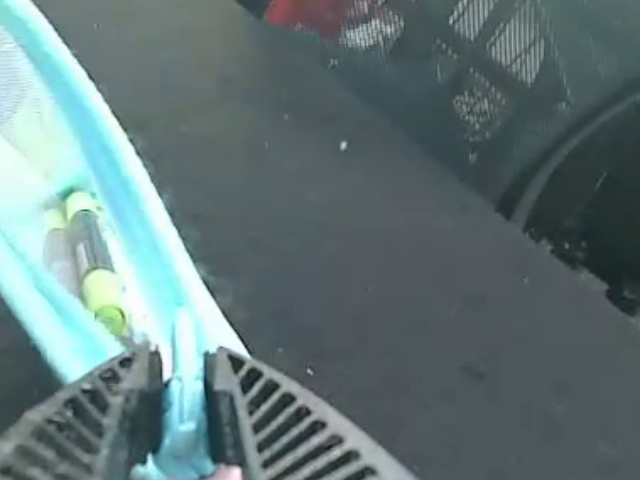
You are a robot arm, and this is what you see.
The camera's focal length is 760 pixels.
Depth reading at pixel (78,332)? Round it. Tell me briefly.
Close to 0.16 metres.
How far does pixel (173,190) lie from the point of view of this shot? Round it. Tell me briefly.
Around 0.39 metres.
What depth does the camera see pixel (83,58) at? Round it. Tell me briefly.
I'd say 0.44 metres.
Pixel (19,391): how much farther than pixel (39,426)? Round it. Tell me briefly.
Pixel (19,391) is 0.19 metres farther back.
Are the camera and pixel (314,2) less than 0.42 metres apart? Write 1 for yes and 0 for no.
0
Estimate depth: pixel (500,124). Round it. Tell me briefly.
Close to 0.66 metres.
Give the 3D distance separating pixel (39,426) and pixel (314,2). Round it. Tell me briefly.
Approximately 0.59 metres.
